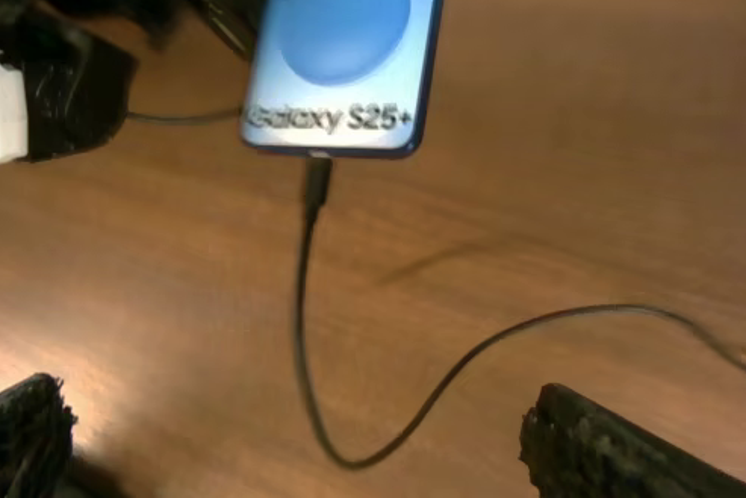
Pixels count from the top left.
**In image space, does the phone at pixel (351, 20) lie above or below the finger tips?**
above

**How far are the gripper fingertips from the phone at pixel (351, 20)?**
about 15.6 centimetres

